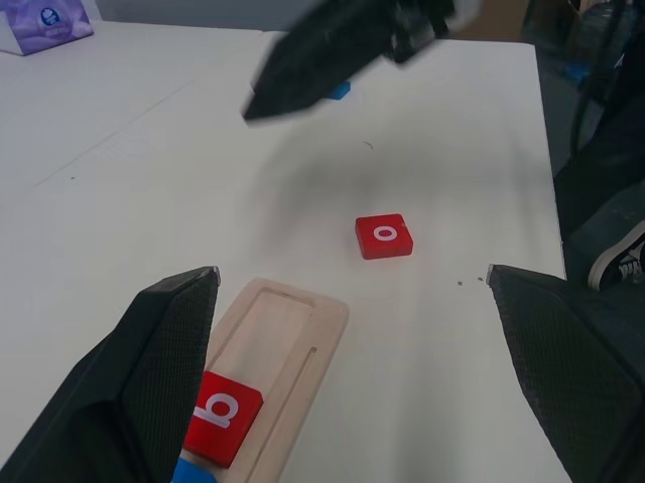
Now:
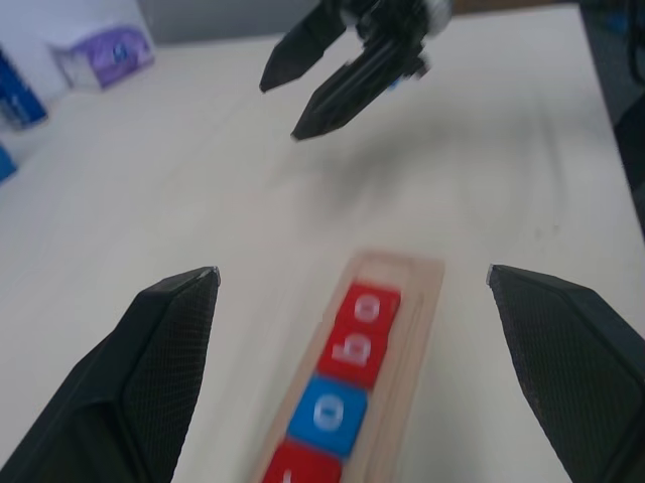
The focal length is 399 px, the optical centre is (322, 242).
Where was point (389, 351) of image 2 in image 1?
[262, 415]
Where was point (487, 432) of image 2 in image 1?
out of view
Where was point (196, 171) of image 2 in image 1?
[98, 163]
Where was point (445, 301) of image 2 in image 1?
[342, 354]
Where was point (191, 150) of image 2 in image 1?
[101, 138]
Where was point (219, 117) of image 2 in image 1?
[143, 105]
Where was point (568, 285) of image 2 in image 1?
on the gripper
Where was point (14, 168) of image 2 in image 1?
out of view
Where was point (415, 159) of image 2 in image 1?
[343, 181]
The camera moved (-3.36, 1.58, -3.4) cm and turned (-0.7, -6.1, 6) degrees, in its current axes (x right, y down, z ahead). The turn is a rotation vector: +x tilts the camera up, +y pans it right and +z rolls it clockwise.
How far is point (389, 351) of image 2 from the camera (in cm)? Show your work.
In image 1: (262, 415)
Lens distortion: small
With the camera's turn undone = (262, 415) rotated by (0.7, 6.1, -6) degrees = (323, 411)
Parallax in x = 323 − 389 = -66 px
Pixels from centre = 323 − 322 = 1 px
Depth = (focal length × move right − pixels from centre × move ahead) / parallax = (399 × (-3.36) − 1 × (-3.4)) / (-66) = (-1340.64 − (-3.4)) / (-66) = -1337.24 / (-66) = 20.3 cm
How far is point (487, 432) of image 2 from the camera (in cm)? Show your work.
In image 1: out of view, so can't triangulate
Depth ≈ 17.0 cm
